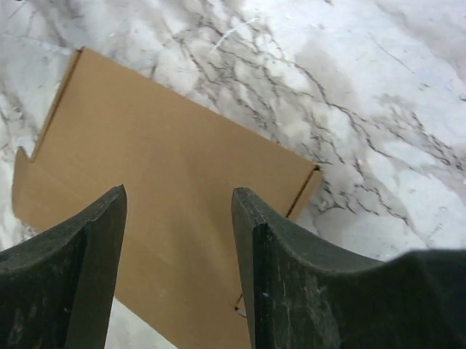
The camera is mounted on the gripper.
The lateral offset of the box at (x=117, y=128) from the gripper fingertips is 4.2 centimeters to the left.
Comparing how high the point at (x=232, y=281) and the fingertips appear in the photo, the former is lower.
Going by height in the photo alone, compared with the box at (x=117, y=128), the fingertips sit lower.
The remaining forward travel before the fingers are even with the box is 7.1 centimeters.
